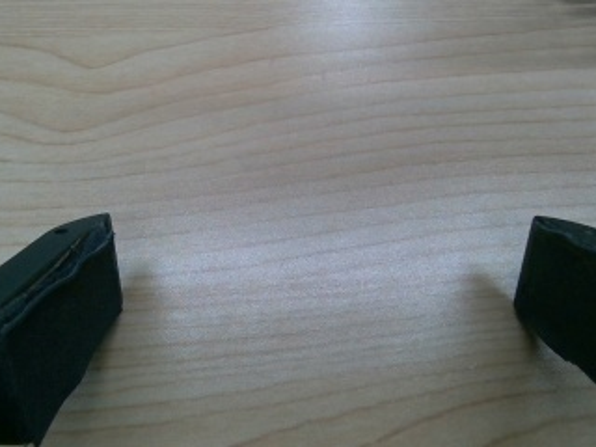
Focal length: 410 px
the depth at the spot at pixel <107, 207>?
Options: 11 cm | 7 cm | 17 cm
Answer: 11 cm
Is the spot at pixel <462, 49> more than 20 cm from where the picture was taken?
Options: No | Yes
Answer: No
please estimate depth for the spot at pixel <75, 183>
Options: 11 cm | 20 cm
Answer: 11 cm
